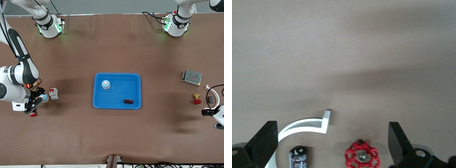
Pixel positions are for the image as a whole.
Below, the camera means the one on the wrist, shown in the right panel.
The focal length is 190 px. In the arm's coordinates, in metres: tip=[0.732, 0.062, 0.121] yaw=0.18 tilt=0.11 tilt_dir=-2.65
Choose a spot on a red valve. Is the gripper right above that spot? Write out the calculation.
Red valve: pixel (362, 157)
Going straight down, the gripper lands at: (346, 91)
Error right in the picture: about 0.023 m
Error up in the picture: about -0.090 m
Picture right, in the arm's axes = (cos(yaw), sin(yaw)) = (cos(0.18), sin(0.18)) = (0.984, 0.179)
Picture up, in the arm's axes = (-sin(yaw), cos(yaw)) = (-0.179, 0.984)
Move = error right * picture right + error up * picture up = 0.023 * (0.984, 0.179) + (-0.090) * (-0.179, 0.984) = (0.039, -0.084) m
New position = tip + move = (0.732, 0.062) + (0.039, -0.084) = (0.771, -0.022) m
Length of the move = sqrt(0.039^2 + (-0.084)^2) = 0.093 m
Lined up (within 0.02 m)? 0.093 >= 0.02, so no
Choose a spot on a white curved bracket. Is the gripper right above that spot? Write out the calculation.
White curved bracket: pixel (302, 129)
Going straight down, the gripper lands at: (346, 91)
Error right in the picture: about -0.065 m
Error up in the picture: about -0.052 m
Picture right, in the arm's axes = (cos(yaw), sin(yaw)) = (cos(0.18), sin(0.18)) = (0.984, 0.179)
Picture up, in the arm's axes = (-sin(yaw), cos(yaw)) = (-0.179, 0.984)
Move = error right * picture right + error up * picture up = -0.065 * (0.984, 0.179) + (-0.052) * (-0.179, 0.984) = (-0.055, -0.063) m
New position = tip + move = (0.732, 0.062) + (-0.055, -0.063) = (0.677, -0.001) m
Length of the move = sqrt((-0.055)^2 + (-0.063)^2) = 0.084 m
Lined up (within 0.02 m)? 0.084 >= 0.02, so no
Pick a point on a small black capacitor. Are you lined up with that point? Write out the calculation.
Small black capacitor: pixel (299, 161)
Going straight down, the gripper lands at: (346, 91)
Error right in the picture: about -0.073 m
Error up in the picture: about -0.105 m
Picture right, in the arm's axes = (cos(yaw), sin(yaw)) = (cos(0.18), sin(0.18)) = (0.984, 0.179)
Picture up, in the arm's axes = (-sin(yaw), cos(yaw)) = (-0.179, 0.984)
Move = error right * picture right + error up * picture up = -0.073 * (0.984, 0.179) + (-0.105) * (-0.179, 0.984) = (-0.053, -0.116) m
New position = tip + move = (0.732, 0.062) + (-0.053, -0.116) = (0.679, -0.054) m
Length of the move = sqrt((-0.053)^2 + (-0.116)^2) = 0.128 m
Lined up (within 0.02 m)? 0.128 >= 0.02, so no
